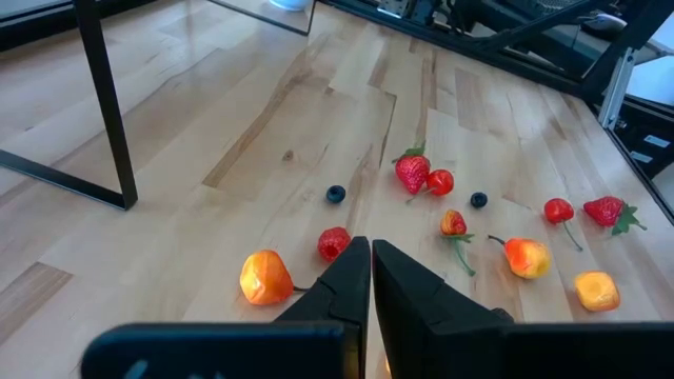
### A scanner reads this picture one horizontal line at a time, beginning with the bottom line. Which of the orange-yellow fruit seen at column 597, row 293 or the dark berry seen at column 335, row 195 does it reach first?
The orange-yellow fruit.

### Wiping the photo from its right edge toward its left edge, which gets reached sooner, the orange-yellow fruit seen at column 597, row 293 or the dark berry?
The orange-yellow fruit.

### After rotating the image 180 degrees, would the orange-yellow fruit seen at column 597, row 293 be shown lower than the dark berry?
No.

### For an observer opposite the camera and looking at it, does the dark berry appear to the left of the orange-yellow fruit seen at column 597, row 293?
No.

